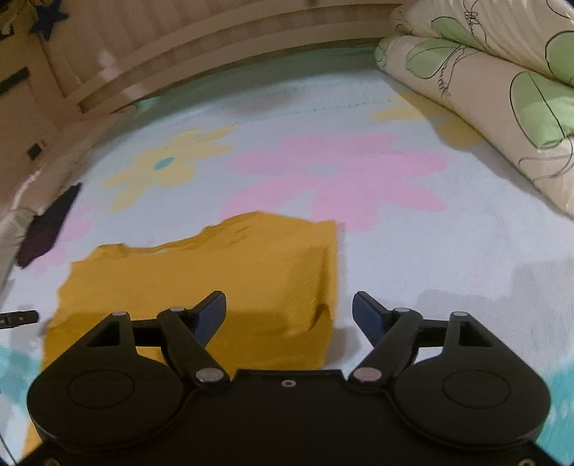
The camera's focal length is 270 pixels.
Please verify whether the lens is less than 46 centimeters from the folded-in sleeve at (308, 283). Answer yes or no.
Yes
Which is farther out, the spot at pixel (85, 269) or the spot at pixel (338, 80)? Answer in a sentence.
Between the spot at pixel (85, 269) and the spot at pixel (338, 80), the greater distance from the camera belongs to the spot at pixel (338, 80).
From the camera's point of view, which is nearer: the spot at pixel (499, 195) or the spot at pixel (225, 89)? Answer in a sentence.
Comparing the spot at pixel (499, 195) and the spot at pixel (225, 89), the smaller distance from the camera belongs to the spot at pixel (499, 195).
